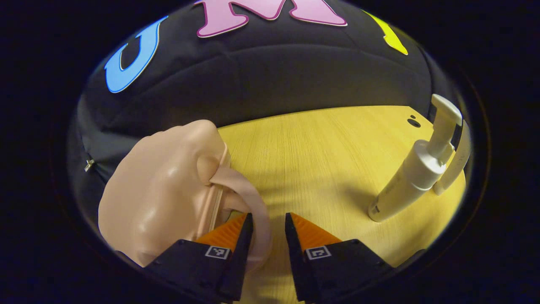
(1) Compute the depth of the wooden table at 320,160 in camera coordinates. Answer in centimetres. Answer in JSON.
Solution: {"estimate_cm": 23.7}
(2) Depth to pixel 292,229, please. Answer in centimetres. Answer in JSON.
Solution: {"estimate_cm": 10.2}
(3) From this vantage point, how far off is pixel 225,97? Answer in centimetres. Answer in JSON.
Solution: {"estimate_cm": 31.8}
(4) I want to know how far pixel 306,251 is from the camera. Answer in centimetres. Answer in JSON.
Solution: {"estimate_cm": 6.1}
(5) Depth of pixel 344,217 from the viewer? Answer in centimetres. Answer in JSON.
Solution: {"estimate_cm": 15.1}
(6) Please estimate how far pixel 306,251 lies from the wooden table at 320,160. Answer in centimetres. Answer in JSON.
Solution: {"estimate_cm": 19.8}
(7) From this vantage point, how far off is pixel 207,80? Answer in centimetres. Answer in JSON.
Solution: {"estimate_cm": 26.2}
